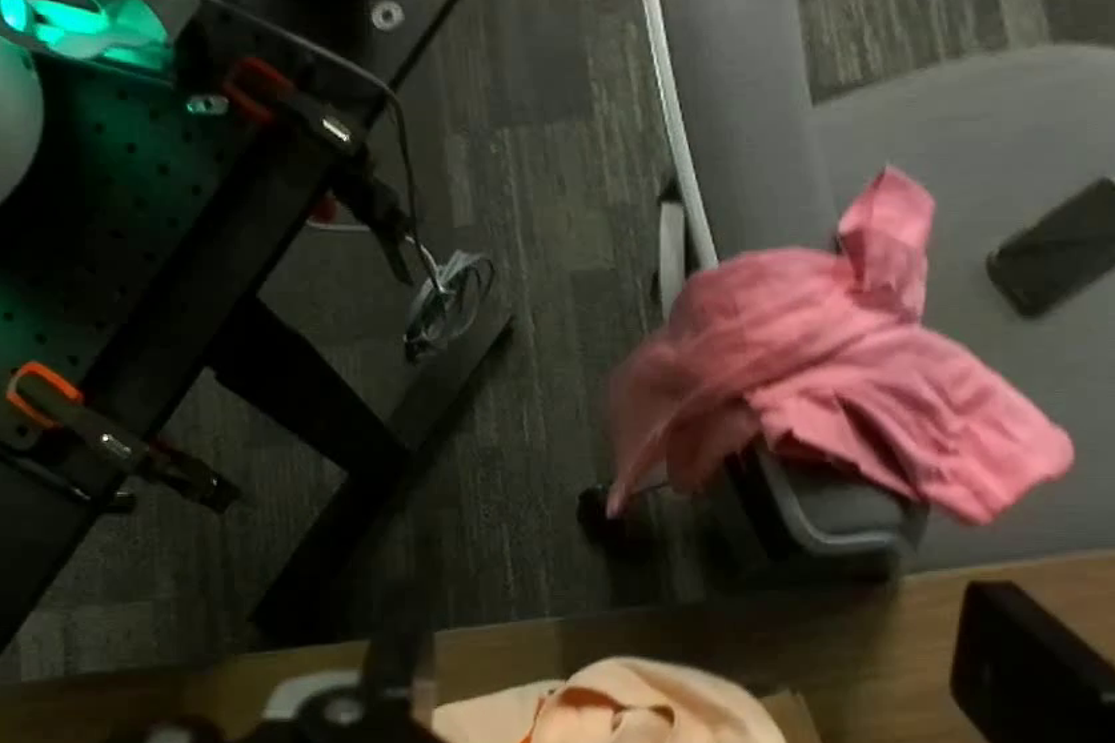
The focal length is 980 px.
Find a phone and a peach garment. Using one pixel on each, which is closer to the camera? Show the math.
Phone: at (1089, 235), depth ~ 97.4 cm
Peach garment: at (650, 737), depth ~ 49.8 cm
Comparison: 49.8 < 97.4
Closer: peach garment
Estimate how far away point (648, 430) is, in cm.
53.9
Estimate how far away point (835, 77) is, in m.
1.63
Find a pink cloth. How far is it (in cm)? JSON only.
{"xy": [793, 357], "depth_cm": 44.7}
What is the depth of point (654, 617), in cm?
79.3
